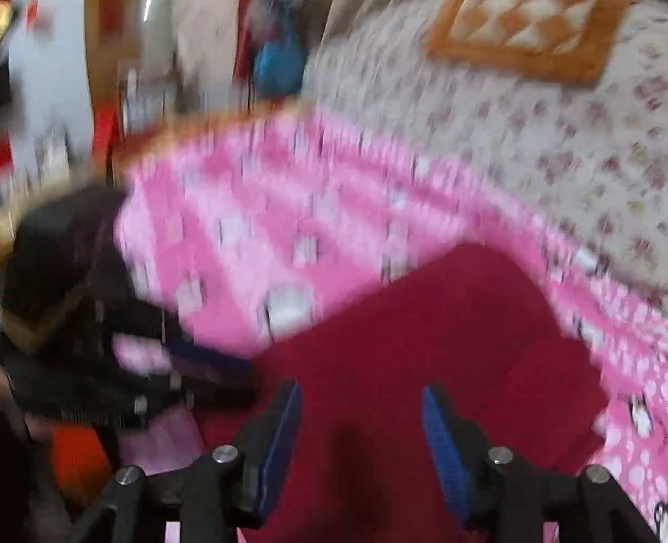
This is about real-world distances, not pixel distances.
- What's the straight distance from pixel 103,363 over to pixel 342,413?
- 14.1 cm
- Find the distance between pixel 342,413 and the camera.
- 19.0 cm
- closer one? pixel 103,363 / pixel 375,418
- pixel 103,363
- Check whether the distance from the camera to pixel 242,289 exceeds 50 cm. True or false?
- false
